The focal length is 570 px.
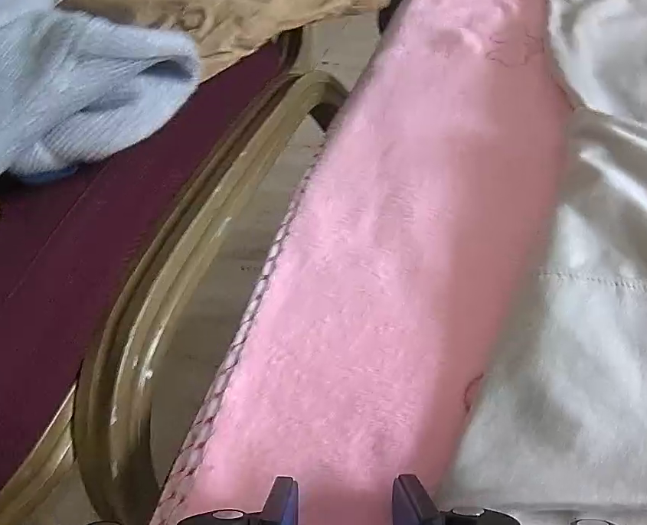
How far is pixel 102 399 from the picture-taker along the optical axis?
0.641ft

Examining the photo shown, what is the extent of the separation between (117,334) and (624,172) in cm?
21.0

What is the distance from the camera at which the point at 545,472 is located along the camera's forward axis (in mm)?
140

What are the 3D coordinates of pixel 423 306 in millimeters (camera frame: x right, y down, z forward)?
(35, 15, 197)

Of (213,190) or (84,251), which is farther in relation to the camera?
(213,190)

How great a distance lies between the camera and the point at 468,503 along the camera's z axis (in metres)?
0.140

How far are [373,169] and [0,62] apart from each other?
171mm

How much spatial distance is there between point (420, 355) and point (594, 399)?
0.191 feet

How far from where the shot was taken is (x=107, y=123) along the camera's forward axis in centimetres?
20.9

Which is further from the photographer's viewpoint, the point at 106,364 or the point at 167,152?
the point at 167,152

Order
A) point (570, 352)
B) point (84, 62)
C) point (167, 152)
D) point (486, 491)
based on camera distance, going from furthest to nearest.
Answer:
point (167, 152), point (84, 62), point (570, 352), point (486, 491)

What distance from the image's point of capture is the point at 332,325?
7.94 inches

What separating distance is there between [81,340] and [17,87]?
0.103m

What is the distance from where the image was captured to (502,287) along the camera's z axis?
19.5 cm

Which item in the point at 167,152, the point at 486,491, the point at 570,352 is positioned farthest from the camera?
the point at 167,152

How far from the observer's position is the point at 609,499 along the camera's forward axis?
13.1 centimetres

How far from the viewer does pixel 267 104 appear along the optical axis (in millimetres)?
300

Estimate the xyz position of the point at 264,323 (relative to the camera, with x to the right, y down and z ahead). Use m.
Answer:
(-0.022, 0.022, 0.211)

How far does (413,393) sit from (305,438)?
0.121ft

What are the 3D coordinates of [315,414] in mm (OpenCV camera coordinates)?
(-3, 48, 178)

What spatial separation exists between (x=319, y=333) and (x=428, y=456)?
0.062m

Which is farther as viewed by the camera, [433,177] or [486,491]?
[433,177]

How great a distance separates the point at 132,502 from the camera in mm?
199
